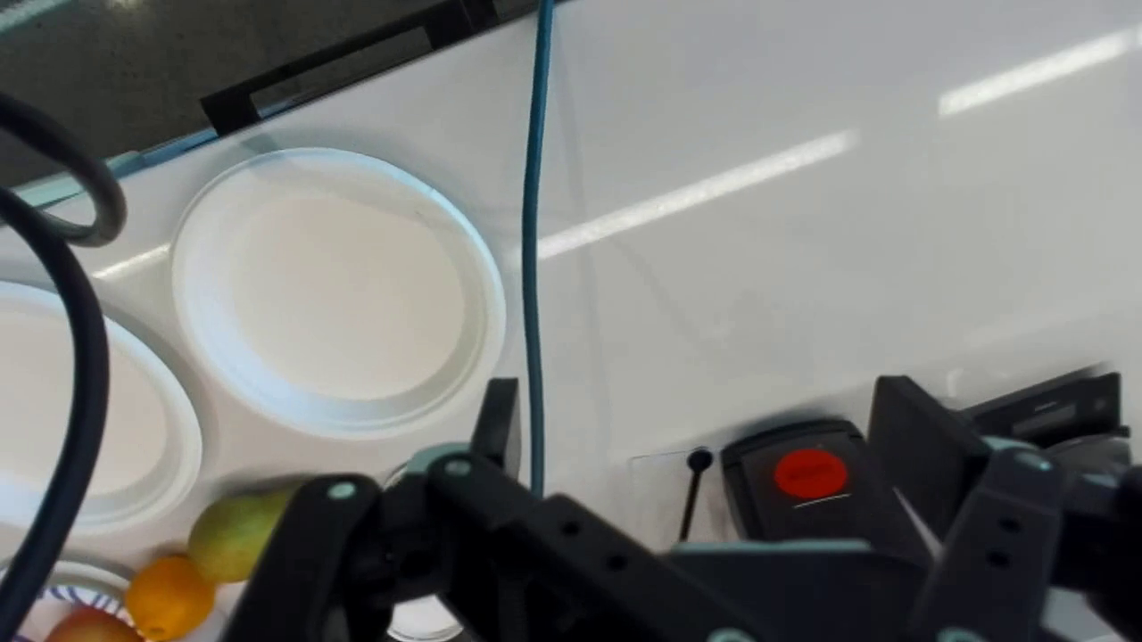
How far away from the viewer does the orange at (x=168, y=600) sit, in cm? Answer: 53.4cm
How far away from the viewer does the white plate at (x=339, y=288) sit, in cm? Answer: 46.3cm
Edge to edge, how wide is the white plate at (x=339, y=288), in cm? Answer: 22.1cm
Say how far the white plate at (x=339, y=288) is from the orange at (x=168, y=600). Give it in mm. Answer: 308mm
